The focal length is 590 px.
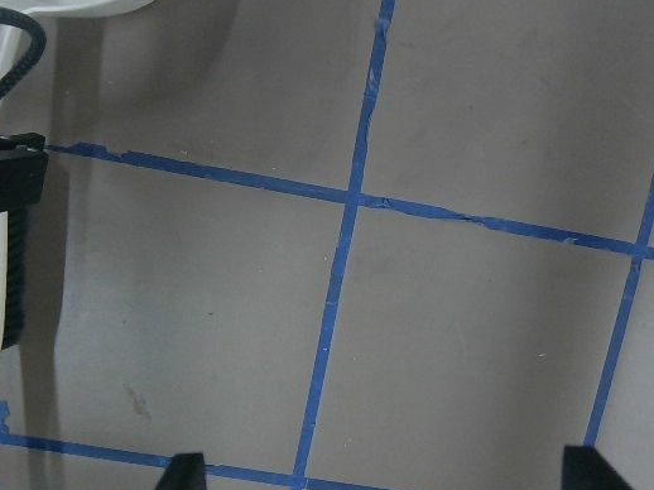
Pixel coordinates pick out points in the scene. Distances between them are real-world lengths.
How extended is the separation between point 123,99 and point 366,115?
18.4 cm

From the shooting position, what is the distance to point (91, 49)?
44.0 centimetres

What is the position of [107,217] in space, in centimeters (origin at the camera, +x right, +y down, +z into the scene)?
(-16.9, -2.1, 45.6)

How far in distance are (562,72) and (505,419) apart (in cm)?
28.5

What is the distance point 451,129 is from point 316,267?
0.495 ft

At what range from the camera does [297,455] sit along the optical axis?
0.488 meters

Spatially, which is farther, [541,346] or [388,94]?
[541,346]

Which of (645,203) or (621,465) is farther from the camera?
(621,465)

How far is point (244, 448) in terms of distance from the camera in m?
0.486

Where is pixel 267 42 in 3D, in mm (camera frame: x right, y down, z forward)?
(-45, -152, 443)

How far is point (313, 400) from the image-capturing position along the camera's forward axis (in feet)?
1.582

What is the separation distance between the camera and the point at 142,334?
47.0 centimetres

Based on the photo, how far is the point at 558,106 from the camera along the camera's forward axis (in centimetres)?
45.7

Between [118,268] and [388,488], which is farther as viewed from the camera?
[388,488]

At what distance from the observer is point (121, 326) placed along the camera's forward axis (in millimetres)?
468

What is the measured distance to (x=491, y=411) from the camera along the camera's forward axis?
489 mm

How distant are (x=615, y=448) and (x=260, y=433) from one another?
303 mm

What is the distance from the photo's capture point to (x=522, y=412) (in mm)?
490

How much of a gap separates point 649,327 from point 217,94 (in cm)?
39.8

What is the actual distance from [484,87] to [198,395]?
13.12 inches

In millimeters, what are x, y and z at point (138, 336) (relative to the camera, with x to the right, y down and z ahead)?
(-150, 73, 470)
